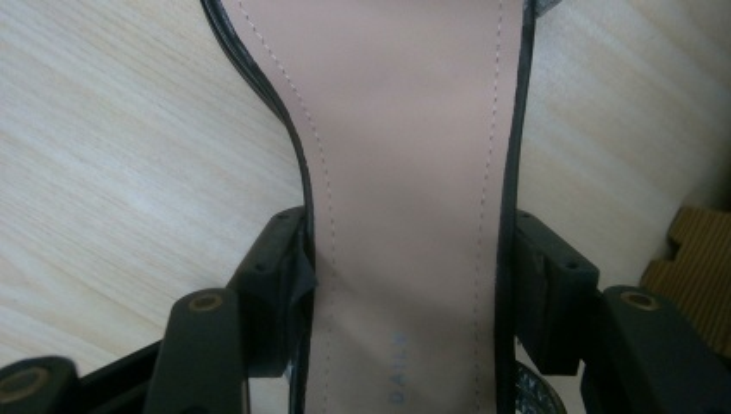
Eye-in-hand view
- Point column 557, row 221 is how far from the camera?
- 12.1 centimeters
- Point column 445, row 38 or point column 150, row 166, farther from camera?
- Point column 150, row 166
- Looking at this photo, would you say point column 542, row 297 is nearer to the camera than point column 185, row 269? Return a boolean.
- True
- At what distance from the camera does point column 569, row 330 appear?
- 7.1 centimeters
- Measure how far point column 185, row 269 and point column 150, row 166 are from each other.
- 3.7 centimeters
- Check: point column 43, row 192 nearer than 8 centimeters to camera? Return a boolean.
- False
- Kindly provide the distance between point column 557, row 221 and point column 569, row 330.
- 5.8 centimeters
